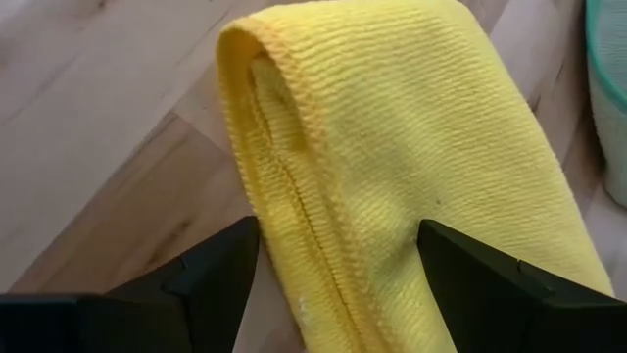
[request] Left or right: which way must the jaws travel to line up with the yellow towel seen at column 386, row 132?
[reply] Right.
